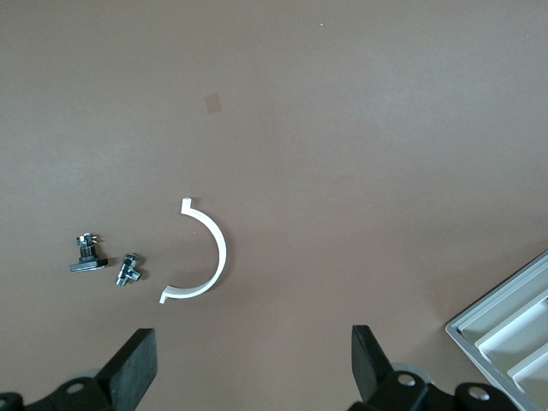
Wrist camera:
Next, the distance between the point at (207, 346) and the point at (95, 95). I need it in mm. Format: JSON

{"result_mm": 486}

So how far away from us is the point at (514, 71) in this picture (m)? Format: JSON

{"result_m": 0.522}

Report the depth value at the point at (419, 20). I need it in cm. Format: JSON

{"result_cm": 51.4}

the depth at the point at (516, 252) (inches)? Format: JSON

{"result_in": 22.5}

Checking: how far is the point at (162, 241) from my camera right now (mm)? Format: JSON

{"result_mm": 590}

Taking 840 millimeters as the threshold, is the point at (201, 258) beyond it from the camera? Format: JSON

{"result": false}

